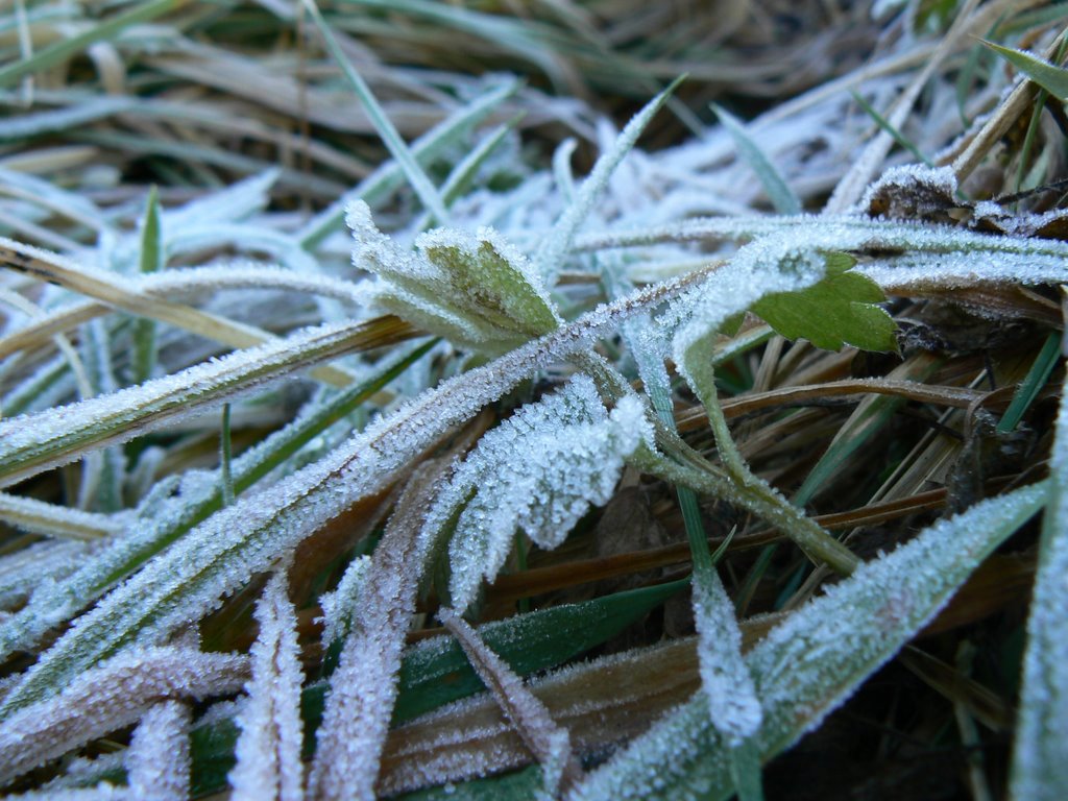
depth at the green plant leaf at <833, 311> (inches): 4.1
depth at the frosted grass blade at <593, 191> (inches): 5.4
